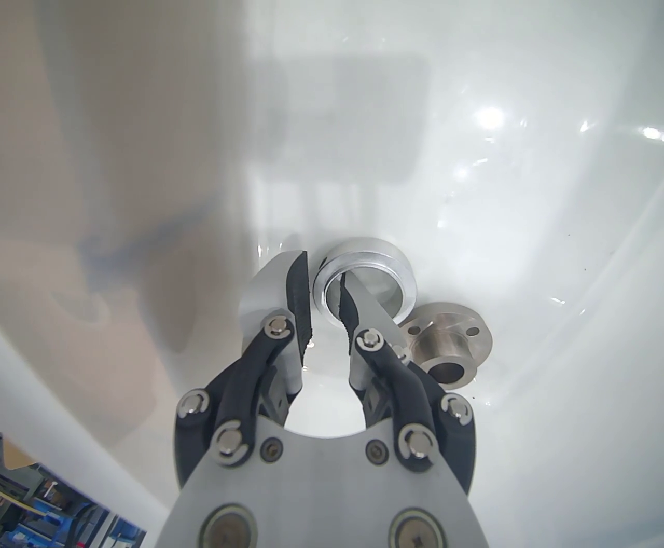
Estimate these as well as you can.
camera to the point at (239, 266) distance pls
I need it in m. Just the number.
0.124
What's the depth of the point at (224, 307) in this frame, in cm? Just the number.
11.8
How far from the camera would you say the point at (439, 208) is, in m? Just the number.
0.104
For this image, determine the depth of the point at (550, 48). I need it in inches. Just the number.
2.8
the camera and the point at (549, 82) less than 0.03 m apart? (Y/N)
N.
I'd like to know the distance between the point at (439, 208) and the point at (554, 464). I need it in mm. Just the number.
271
